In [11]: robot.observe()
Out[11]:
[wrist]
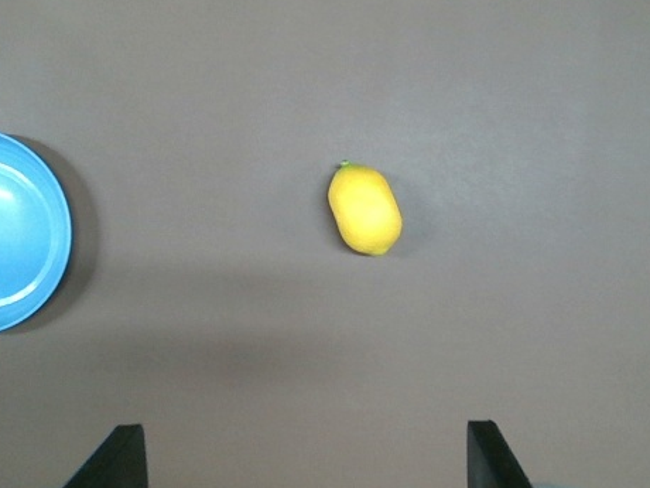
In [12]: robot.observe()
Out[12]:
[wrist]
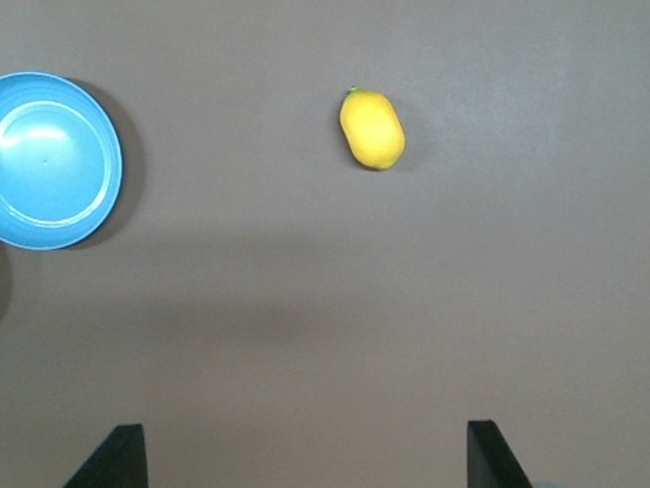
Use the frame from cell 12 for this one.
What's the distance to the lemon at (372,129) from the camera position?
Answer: It's about 56.2 cm away.
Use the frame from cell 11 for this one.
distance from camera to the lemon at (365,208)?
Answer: 49.3 cm or so.
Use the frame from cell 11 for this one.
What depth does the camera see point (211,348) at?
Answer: The depth is 55.5 cm.
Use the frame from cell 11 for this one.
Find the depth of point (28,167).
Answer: 53.8 cm.
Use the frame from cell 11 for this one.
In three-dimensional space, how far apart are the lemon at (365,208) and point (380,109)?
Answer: Just about 11.1 cm.
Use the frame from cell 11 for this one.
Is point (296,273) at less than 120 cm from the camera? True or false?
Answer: True.
